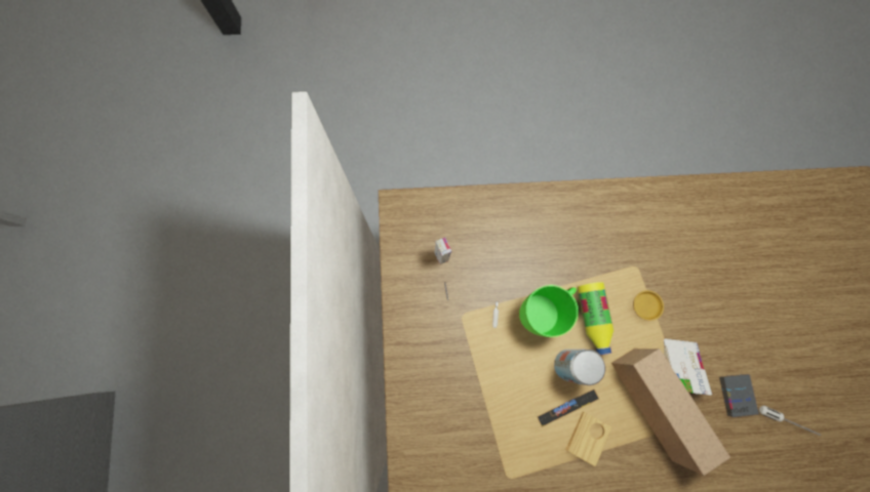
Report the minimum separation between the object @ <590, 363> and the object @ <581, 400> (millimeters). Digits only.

32

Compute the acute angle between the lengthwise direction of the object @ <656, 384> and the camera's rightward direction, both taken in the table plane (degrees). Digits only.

60

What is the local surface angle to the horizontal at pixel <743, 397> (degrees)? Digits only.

0

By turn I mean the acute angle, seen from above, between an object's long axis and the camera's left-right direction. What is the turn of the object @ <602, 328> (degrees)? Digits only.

82

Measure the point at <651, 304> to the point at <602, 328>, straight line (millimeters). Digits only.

151

